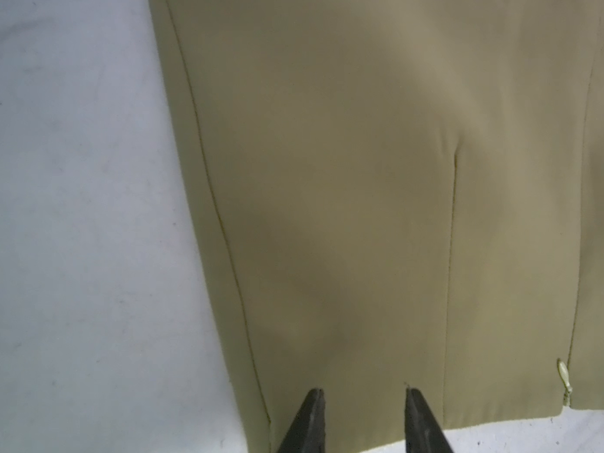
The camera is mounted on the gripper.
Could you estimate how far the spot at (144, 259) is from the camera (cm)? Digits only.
11.3
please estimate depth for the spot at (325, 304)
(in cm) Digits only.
11.6
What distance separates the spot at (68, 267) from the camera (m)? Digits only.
0.111
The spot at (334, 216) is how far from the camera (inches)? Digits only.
4.5
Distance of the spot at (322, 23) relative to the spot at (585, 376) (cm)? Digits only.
20.9
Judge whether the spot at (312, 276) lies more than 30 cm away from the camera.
no
